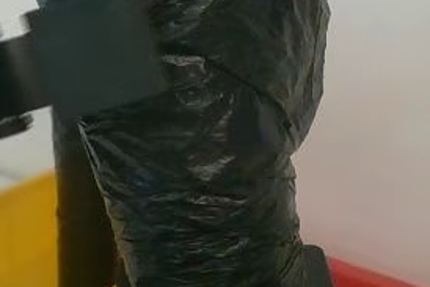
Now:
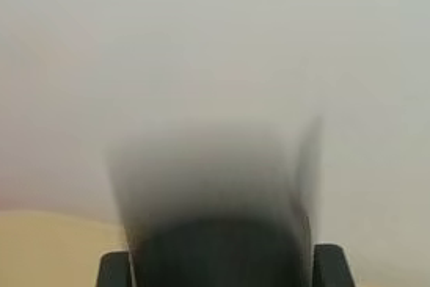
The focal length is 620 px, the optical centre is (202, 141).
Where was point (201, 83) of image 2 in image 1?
out of view
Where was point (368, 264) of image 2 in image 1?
out of view
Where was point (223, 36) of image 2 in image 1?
out of view
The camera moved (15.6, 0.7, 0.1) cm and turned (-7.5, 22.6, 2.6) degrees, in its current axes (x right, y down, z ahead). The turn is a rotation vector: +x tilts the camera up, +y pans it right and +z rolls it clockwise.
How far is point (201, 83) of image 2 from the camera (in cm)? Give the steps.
Match in image 1: out of view, so can't triangulate
Depth by eye ≈ 39.7 cm
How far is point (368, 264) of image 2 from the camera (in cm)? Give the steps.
Match in image 1: out of view, so can't triangulate
Depth by eye ≈ 41.7 cm
